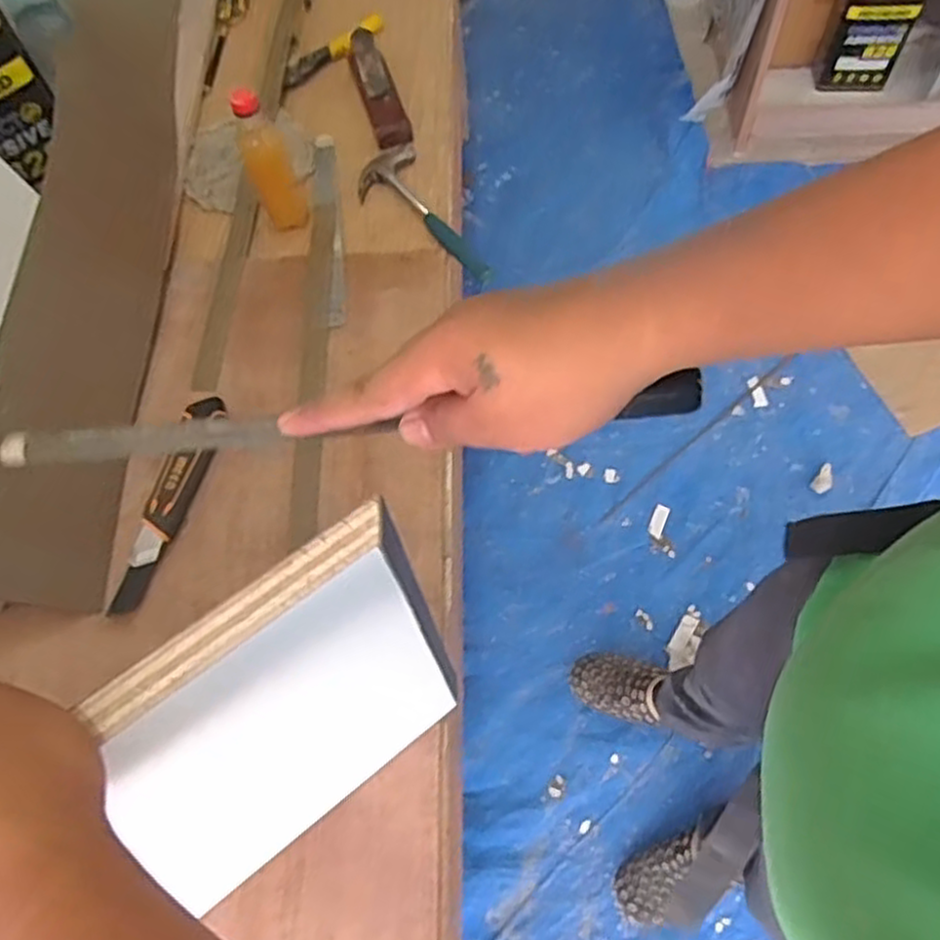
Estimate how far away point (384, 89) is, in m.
1.03
